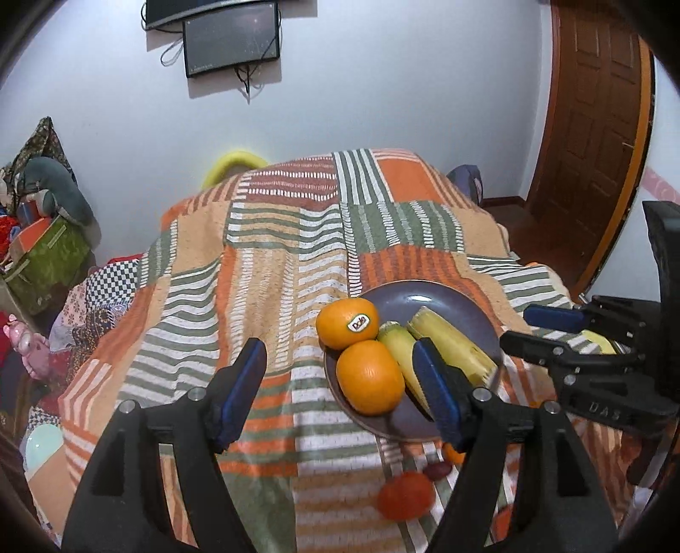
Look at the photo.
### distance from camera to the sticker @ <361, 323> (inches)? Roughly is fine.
9 inches

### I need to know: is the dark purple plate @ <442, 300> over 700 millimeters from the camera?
no

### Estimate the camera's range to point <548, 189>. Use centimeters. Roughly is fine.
148 centimeters

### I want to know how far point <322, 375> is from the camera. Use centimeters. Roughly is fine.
24 centimeters

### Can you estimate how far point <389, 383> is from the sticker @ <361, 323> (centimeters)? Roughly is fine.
6 centimeters

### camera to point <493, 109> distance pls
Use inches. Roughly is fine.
48 inches

